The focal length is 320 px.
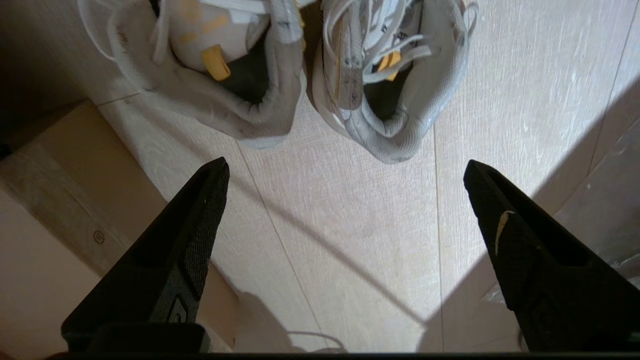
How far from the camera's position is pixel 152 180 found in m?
0.350

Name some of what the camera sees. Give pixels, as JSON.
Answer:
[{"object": "heel openings", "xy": [235, 75]}]

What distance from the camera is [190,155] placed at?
1.101 ft

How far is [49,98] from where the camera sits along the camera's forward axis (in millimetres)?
291

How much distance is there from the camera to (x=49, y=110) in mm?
295

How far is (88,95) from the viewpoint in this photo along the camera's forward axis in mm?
293

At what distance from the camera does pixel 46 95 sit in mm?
289
